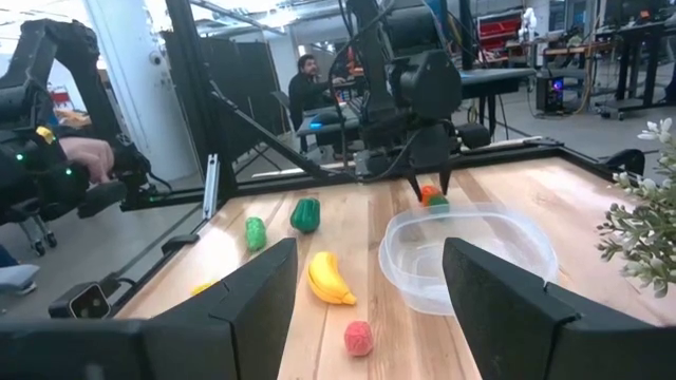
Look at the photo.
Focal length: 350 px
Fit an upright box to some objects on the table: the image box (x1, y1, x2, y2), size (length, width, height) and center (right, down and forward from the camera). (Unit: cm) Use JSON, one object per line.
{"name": "red ball", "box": [344, 321, 373, 357], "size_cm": [2.4, 2.0, 2.7], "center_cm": [1.9, 13.9, 30.8]}

